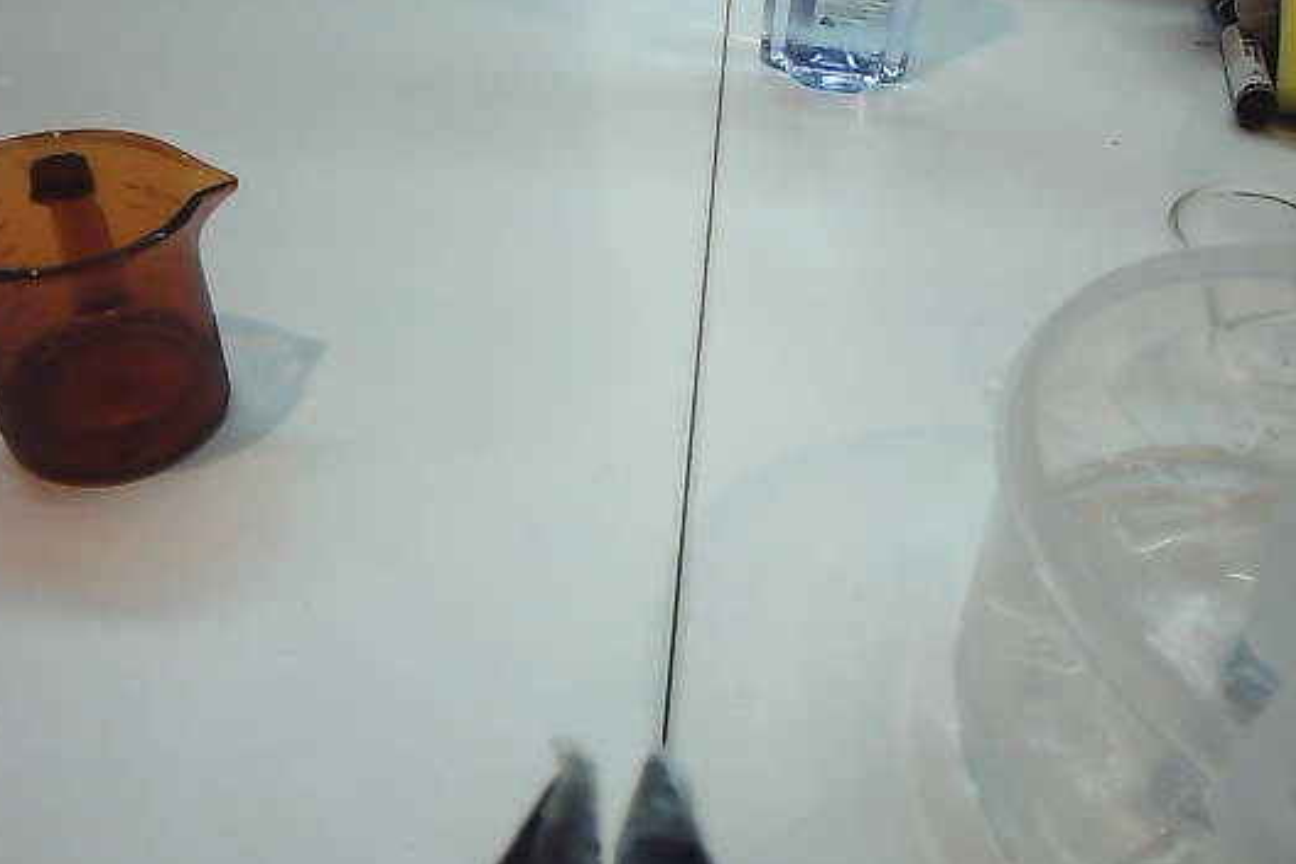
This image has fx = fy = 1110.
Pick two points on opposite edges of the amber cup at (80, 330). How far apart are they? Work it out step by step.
Physical size ~ 8.1 cm
Endpoints: (80, 484), (81, 131)
Size in the image = sqrt((81 - 80)**2 + (484 - 131)**2) = 353 px
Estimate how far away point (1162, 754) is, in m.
0.21
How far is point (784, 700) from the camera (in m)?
0.23
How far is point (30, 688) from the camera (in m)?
0.22
